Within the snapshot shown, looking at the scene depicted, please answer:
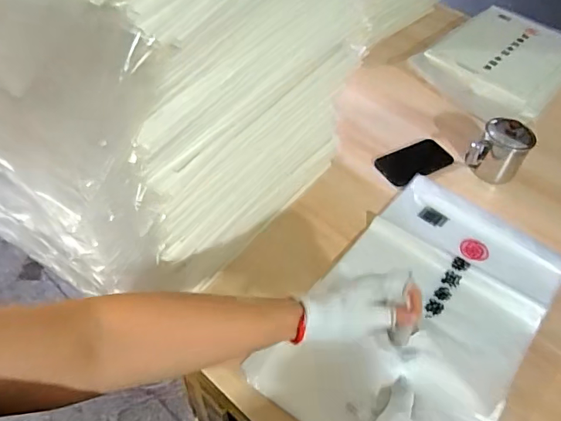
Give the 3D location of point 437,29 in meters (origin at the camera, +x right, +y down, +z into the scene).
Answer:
(0.427, -0.493, 1.234)

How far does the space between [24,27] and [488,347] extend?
633 millimetres

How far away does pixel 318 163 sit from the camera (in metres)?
0.80

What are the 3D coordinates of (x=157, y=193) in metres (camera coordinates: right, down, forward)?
(-0.112, -0.015, 0.429)

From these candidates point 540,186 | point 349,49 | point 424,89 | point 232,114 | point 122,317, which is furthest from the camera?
point 424,89

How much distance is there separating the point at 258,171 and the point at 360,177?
0.927ft

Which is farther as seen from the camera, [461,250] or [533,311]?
[461,250]

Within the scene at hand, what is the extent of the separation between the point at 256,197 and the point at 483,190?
1.477 feet

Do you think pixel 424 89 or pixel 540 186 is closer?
pixel 540 186

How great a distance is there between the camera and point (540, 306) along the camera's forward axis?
25.38 inches

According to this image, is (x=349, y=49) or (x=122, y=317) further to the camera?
(x=349, y=49)

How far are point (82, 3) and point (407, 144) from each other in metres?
0.74

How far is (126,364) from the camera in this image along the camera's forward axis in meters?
0.40

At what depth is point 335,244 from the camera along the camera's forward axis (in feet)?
2.43

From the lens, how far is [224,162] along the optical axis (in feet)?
1.67

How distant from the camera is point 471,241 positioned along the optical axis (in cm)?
73.8

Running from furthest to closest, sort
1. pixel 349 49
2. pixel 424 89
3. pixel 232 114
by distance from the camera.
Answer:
pixel 424 89 → pixel 349 49 → pixel 232 114

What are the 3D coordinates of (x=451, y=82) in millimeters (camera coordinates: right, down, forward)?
(378, -282, 997)

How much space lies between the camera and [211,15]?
0.35 meters

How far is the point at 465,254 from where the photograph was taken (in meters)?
0.72

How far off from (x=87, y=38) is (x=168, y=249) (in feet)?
0.95

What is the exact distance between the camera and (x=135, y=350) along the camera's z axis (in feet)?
1.32

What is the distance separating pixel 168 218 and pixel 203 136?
3.57 inches
